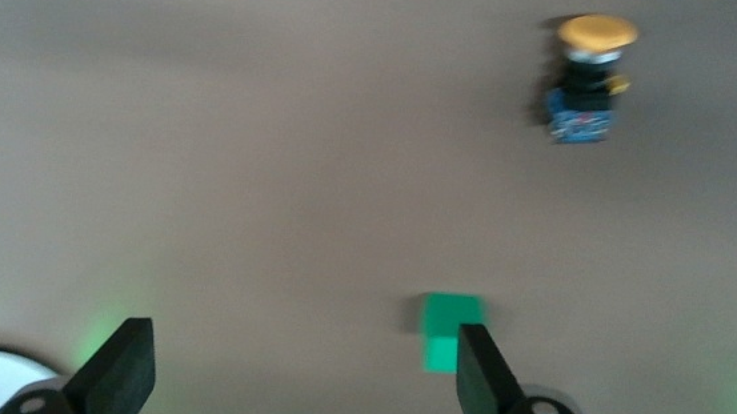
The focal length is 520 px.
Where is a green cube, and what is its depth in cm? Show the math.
Pixel: (448, 310)
Opposite edges: (453, 294), (453, 372)
Size in pixels = 372 - 294 = 78 px
Physical size: about 6.7 cm
Depth = focal length * physical size / size in pixels = 520 * 6.7 / 78 = 44.7 cm
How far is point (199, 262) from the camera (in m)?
0.48
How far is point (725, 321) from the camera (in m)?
0.47
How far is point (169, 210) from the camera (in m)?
0.45
